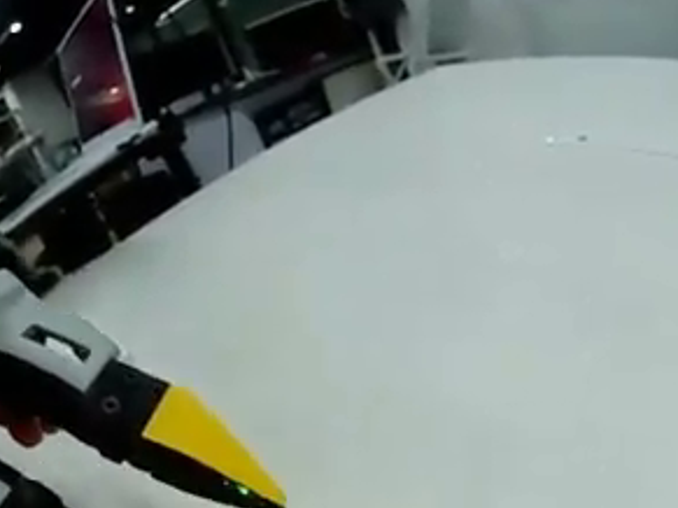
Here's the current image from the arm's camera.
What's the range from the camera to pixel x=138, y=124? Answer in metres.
0.644
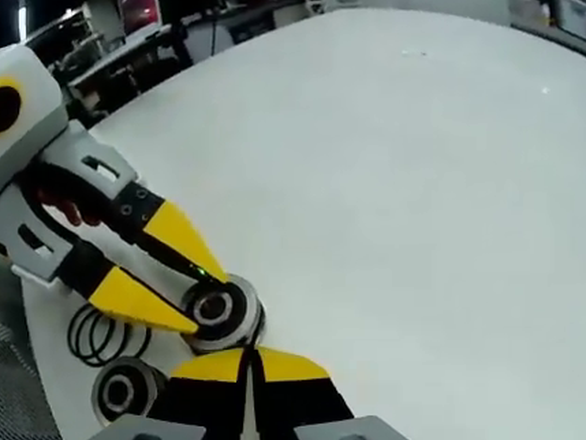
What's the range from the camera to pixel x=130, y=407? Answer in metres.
0.093
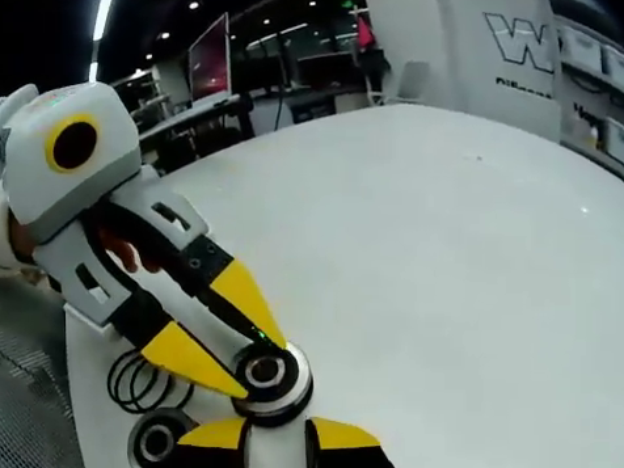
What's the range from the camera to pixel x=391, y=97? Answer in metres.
2.261
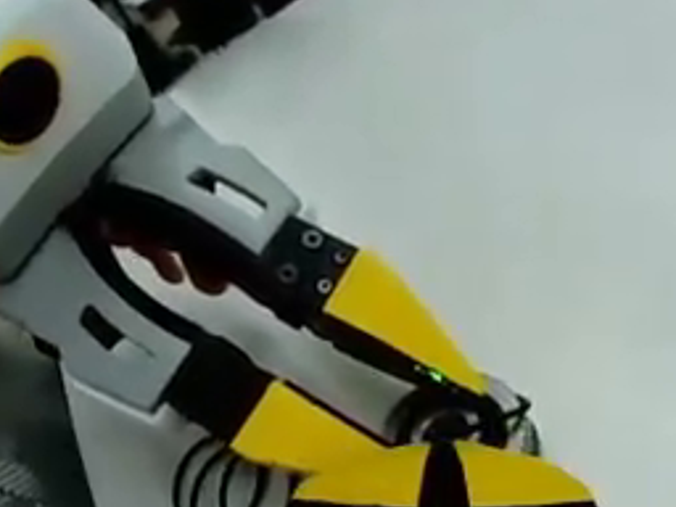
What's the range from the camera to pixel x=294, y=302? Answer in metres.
0.149
